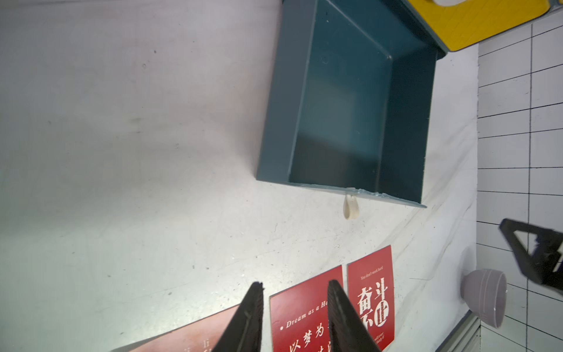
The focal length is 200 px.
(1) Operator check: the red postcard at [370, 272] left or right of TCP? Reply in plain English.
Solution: The answer is right.
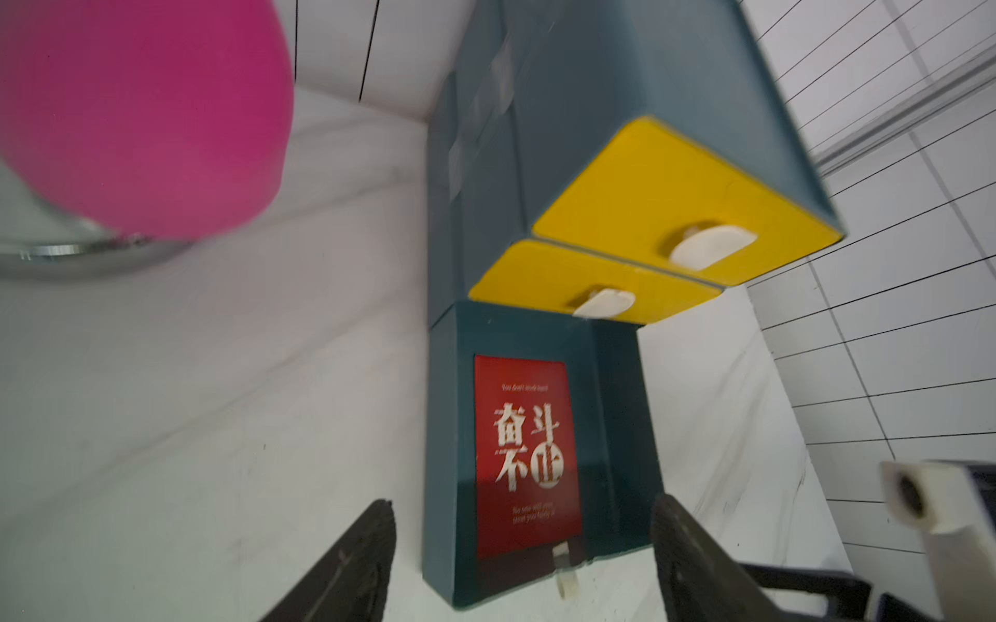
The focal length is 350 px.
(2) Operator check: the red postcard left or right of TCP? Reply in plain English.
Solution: The answer is right.
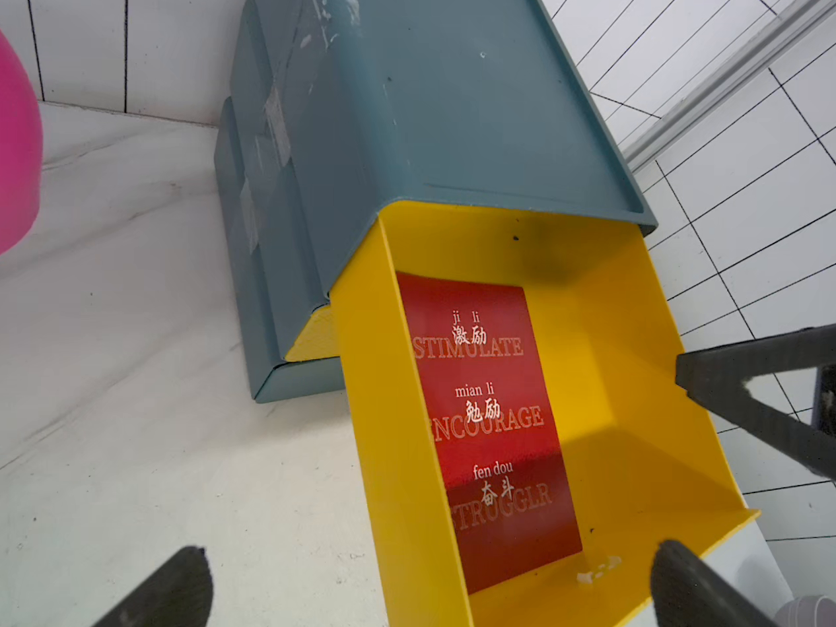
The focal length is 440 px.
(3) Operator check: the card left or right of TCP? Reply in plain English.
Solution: The answer is right.
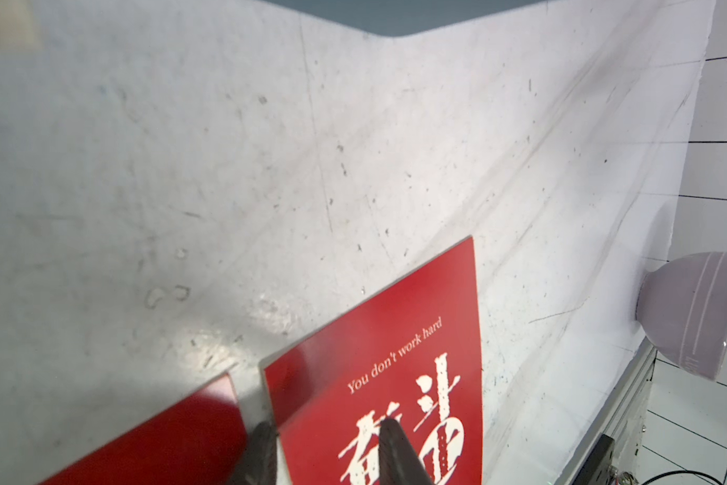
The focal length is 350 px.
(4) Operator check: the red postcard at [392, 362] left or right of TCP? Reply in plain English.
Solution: The answer is right.
